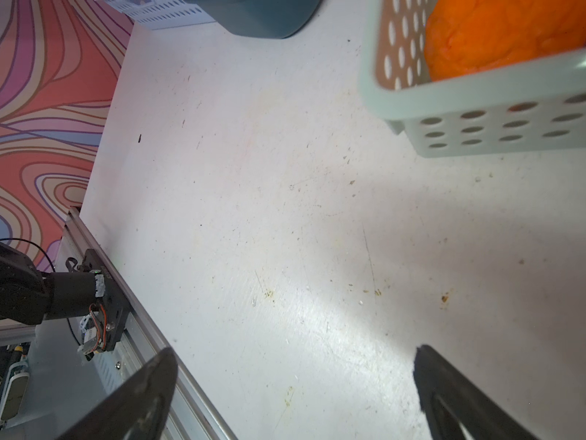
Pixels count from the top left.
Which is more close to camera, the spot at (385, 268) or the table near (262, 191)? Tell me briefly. The spot at (385, 268) is closer to the camera.
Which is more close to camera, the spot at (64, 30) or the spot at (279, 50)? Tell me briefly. The spot at (279, 50) is closer to the camera.
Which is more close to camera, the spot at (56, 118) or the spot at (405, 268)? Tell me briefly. The spot at (405, 268) is closer to the camera.
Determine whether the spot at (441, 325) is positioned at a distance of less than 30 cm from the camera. yes
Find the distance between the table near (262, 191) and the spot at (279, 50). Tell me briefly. That's roughly 13.8 cm.
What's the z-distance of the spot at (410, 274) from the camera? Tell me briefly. Estimated at 15.2 cm.
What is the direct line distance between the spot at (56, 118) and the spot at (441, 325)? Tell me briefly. It comes to 75.3 cm.
